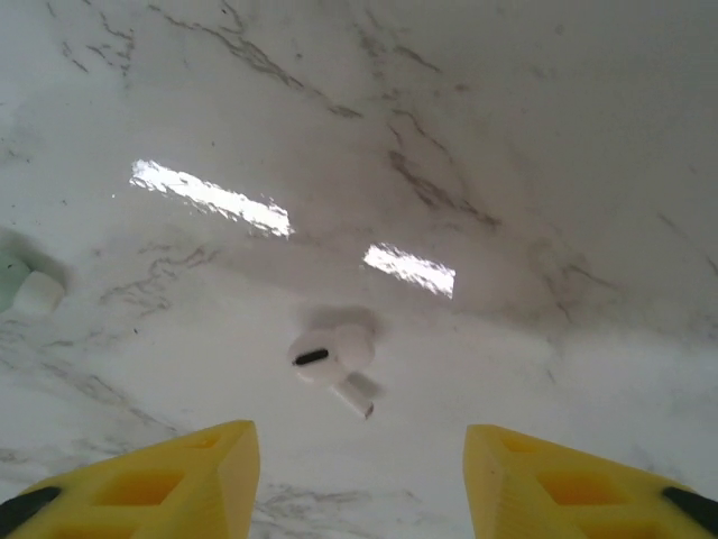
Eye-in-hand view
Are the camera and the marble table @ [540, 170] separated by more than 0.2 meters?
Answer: no
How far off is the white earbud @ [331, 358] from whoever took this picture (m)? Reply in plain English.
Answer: The white earbud @ [331, 358] has a depth from the camera of 0.112 meters.
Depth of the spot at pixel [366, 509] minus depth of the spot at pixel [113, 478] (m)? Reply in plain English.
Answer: The spot at pixel [366, 509] is more remote from the camera than the spot at pixel [113, 478] by 0.094 meters.
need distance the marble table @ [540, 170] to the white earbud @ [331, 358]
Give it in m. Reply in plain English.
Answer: The 3D distance between the marble table @ [540, 170] and the white earbud @ [331, 358] comes to 0.065 meters.
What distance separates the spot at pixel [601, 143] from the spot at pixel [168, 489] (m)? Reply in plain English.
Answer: The spot at pixel [601, 143] and the spot at pixel [168, 489] sit about 0.102 meters from each other.
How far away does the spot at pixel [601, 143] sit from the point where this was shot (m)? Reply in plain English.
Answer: The photo places the spot at pixel [601, 143] at a depth of 0.089 meters.
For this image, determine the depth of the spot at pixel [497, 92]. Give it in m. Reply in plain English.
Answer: The camera's distance to the spot at pixel [497, 92] comes out to 0.087 meters.
